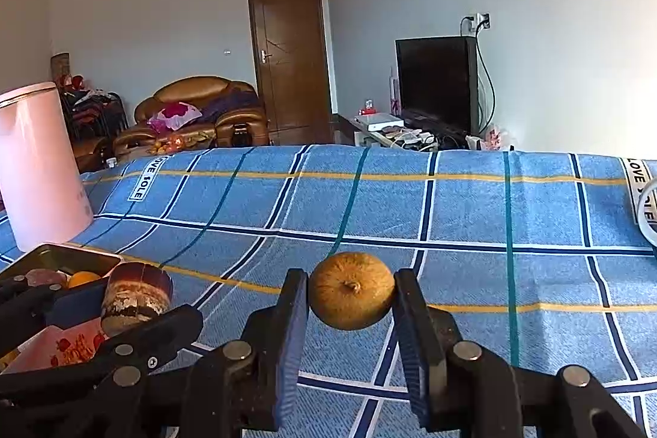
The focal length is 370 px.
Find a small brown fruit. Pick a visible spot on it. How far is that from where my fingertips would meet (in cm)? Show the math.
Where the fingertips would meet: pixel (350, 286), depth ~ 12.9 cm
Small brown fruit: pixel (351, 286), depth ~ 10.5 cm
Ahead = object depth - fingertip depth = 10.5 - 12.9 = -2.4 cm
Right of the fingertips ~ 0.0 cm
Down from the fingertips ~ -0.7 cm
Straight-line distance = sqrt(ahead**2 + right**2 + down**2) = sqrt((-2.4)**2 + 0.0**2 + (-0.7)**2) = 2.5 cm
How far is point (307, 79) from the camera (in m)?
4.425
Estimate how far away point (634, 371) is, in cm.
15.0
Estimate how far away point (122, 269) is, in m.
0.145
